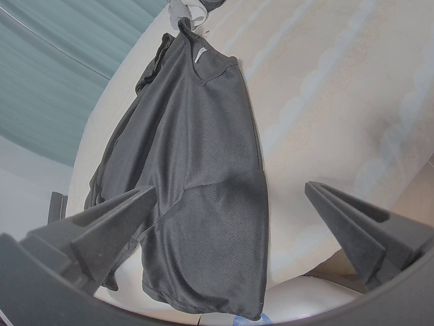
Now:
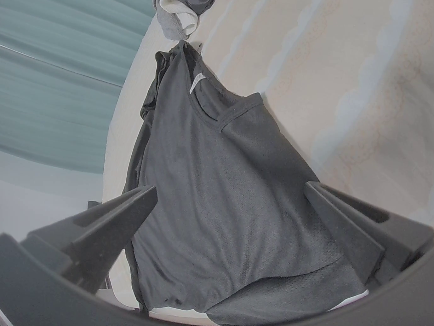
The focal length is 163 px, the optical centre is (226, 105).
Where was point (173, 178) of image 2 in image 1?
[163, 140]
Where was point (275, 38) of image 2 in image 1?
[275, 24]
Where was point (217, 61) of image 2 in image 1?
[222, 42]
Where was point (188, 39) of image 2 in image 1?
[195, 29]
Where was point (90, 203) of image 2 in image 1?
[54, 194]
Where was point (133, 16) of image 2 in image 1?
[136, 13]
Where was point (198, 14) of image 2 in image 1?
[208, 11]
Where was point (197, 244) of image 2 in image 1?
[181, 199]
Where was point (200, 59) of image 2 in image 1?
[206, 42]
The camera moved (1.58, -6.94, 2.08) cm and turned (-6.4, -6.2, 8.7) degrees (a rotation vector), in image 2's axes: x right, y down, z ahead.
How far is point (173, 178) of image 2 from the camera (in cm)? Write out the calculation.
Same point in image 1: (163, 140)
Lens distortion: too large to triangulate
Depth ~ 22.0 cm
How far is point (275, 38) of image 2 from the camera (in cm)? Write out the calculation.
Same point in image 1: (275, 24)
Lens distortion: too large to triangulate
Depth ~ 15.5 cm
